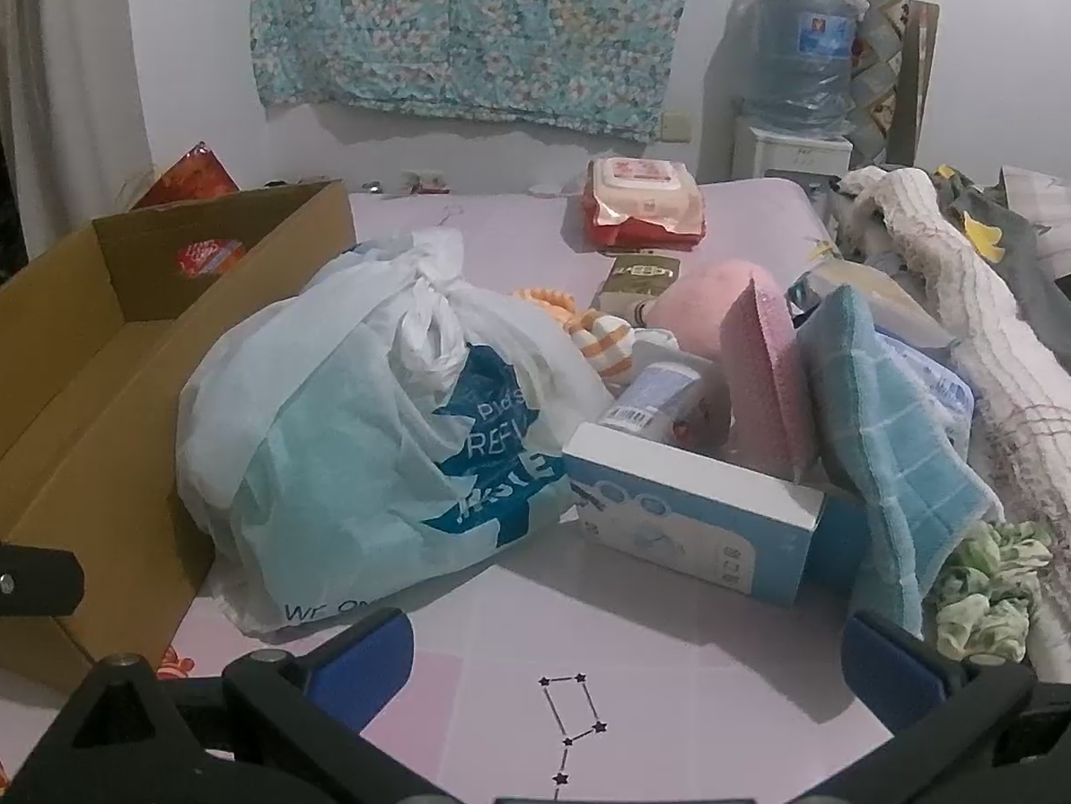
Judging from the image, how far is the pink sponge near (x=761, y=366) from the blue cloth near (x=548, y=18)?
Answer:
Roughly 163cm in a straight line.
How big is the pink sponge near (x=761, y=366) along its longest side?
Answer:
Estimated 9cm.
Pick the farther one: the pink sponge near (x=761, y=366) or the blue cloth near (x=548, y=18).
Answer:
I'd go with the blue cloth.
